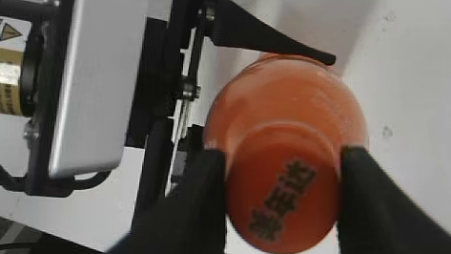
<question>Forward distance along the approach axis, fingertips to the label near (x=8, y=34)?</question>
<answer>9.2 cm</answer>
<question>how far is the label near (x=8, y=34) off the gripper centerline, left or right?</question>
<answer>11.4 cm to the left</answer>
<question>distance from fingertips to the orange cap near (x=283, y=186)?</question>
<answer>1.3 cm</answer>
